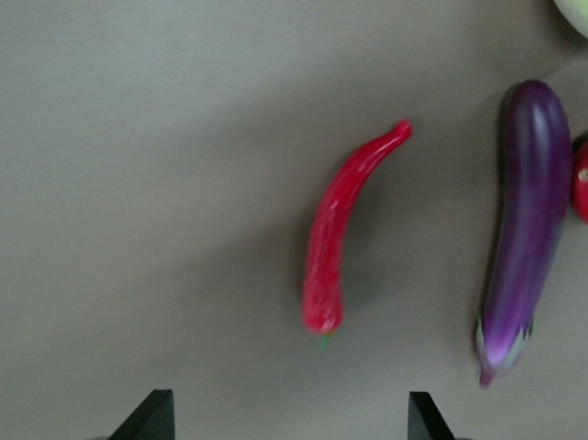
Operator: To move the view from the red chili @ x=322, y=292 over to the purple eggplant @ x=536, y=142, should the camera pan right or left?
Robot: right
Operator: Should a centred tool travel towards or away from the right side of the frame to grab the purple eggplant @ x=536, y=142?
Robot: towards
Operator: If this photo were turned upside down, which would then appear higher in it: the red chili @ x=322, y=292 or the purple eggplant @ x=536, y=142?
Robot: the red chili
